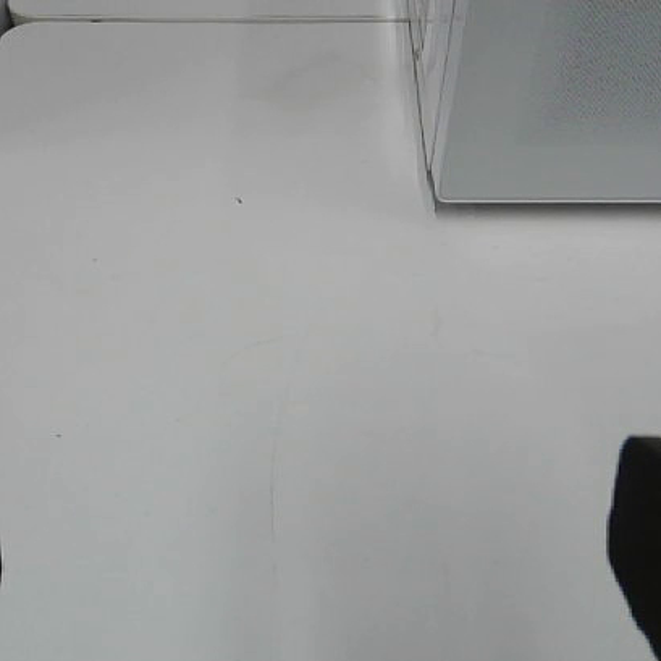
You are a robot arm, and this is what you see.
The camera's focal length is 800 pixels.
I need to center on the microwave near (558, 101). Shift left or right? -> right
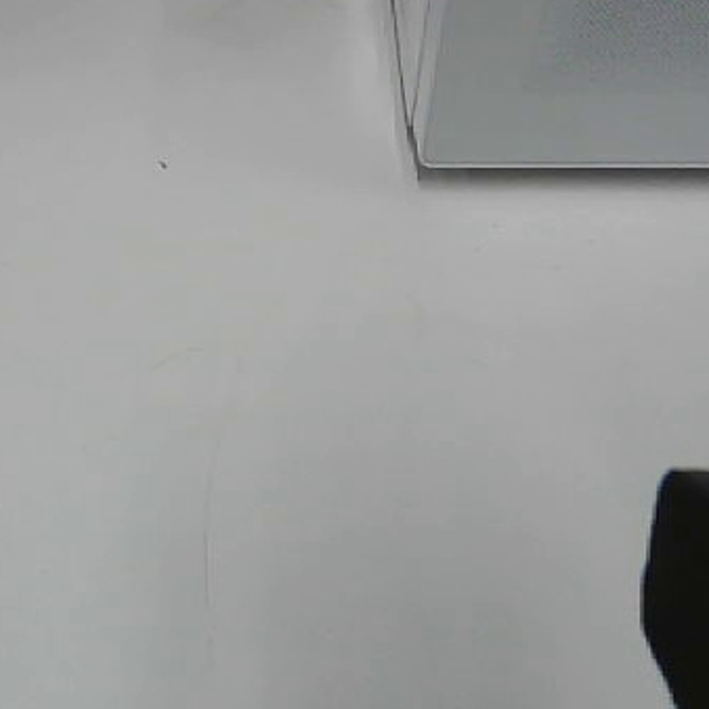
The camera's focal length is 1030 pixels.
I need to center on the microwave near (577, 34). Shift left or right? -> right
